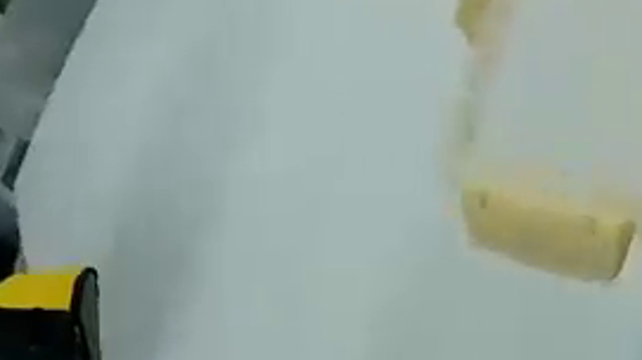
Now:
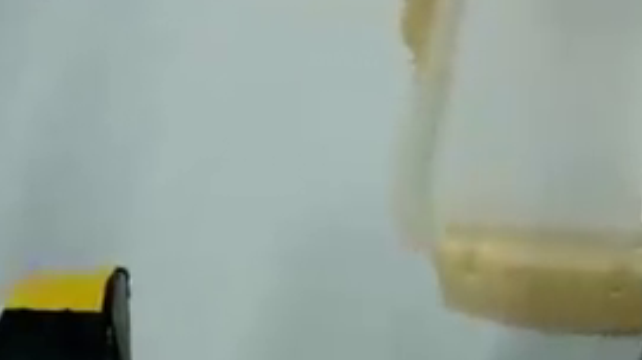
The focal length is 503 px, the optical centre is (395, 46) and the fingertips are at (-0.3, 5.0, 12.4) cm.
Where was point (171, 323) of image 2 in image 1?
[248, 271]
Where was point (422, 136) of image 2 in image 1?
[469, 103]
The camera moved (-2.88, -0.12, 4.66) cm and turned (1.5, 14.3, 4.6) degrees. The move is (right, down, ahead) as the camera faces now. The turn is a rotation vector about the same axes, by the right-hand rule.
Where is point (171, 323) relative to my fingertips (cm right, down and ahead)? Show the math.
In image 1: (248, 271)
Lens distortion: too large to triangulate
Estimated depth: about 18.3 cm
Right of the camera: about -10.0 cm
Down from the camera: about 12.3 cm
Offset = (right, down, depth) - fingertips = (-10.0, 12.3, 18.3) - (-0.3, 5.0, 12.4) = (-9.7, 7.3, 5.9) cm
Between the fingers? no
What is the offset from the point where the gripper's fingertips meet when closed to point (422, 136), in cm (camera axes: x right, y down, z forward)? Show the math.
In image 1: (469, 103)
Lens distortion: small
Without the rotation = (469, 103) rotated by (-1.5, -14.3, -4.6) degrees = (348, 115)
Parallax in x = 348 - 422 = -74 px
Pixels from centre = 348 - 395 = -47 px
Depth = (focal length * move right - pixels from centre * move ahead) / parallax = (503 * (-2.88) - (-47) * 4.66) / (-74) = (-1448.64 - (-219.02)) / (-74) = -1229.62 / (-74) = 16.6 cm
Right of the camera = (x - centre x) * depth / focal length = (422 - 395) * 16.6 / 503 = 0.9 cm
Down from the camera = (y - centre y) * depth / focal length = (136 - 46) * 16.6 / 503 = 3.0 cm
Offset = (right, down, depth) - fingertips = (0.9, 3.0, 16.6) - (-0.3, 5.0, 12.4) = (1.2, -2.0, 4.2) cm
Between the fingers? no
